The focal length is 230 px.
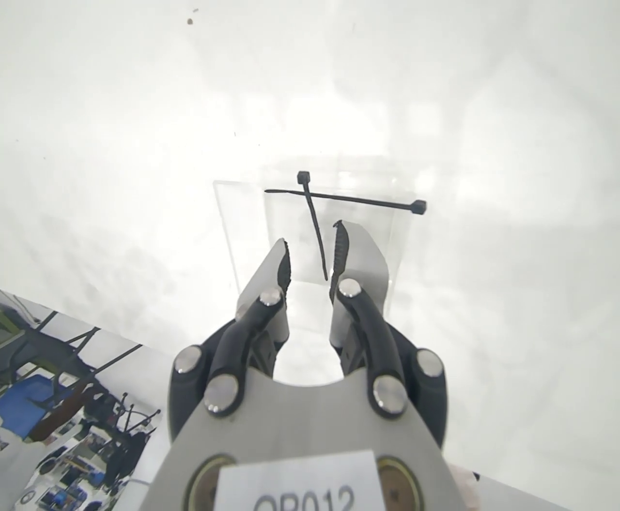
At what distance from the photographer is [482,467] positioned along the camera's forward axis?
0.227 m

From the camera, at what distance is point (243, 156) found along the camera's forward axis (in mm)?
136

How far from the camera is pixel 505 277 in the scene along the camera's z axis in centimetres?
12.6

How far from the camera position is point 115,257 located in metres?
0.236

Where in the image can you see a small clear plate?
[241,228]

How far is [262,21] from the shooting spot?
99 millimetres

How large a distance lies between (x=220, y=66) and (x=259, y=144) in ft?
0.136

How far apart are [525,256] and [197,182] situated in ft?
0.680

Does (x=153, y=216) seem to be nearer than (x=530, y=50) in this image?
No

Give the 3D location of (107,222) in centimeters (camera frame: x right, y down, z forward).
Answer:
(-20.1, -2.3, 21.0)

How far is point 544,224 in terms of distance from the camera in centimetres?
10.8

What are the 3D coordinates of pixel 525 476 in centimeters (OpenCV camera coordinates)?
(21.2, 23.2, 21.4)

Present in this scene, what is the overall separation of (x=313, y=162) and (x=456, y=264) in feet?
0.342

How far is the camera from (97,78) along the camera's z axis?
0.445 ft

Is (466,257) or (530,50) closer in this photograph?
(530,50)

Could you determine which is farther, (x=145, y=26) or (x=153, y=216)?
(x=153, y=216)

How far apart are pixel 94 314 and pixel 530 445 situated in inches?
21.70

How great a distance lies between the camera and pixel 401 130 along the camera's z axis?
0.105m
